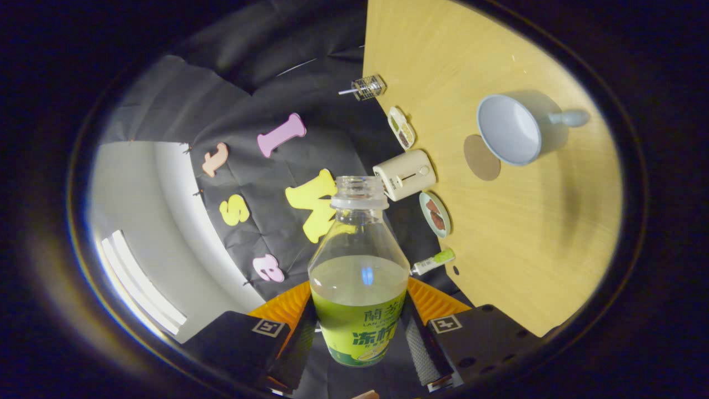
In the actual world, pixel <396, 124> is how far from pixel <345, 161>? [mm]
Answer:
302
what is the distance from camera to pixel <345, 161> minus the distance to pixel <442, 175>
[mm]
Answer:
296
Give me the depth of pixel <396, 124>. [mm]
Answer:
604
Report the depth difference of pixel <421, 182> with respect to pixel <459, 167>. [mm]
Answer:
119
What's the z-distance of pixel <380, 115> from the camera? [mm]
Answer:
742
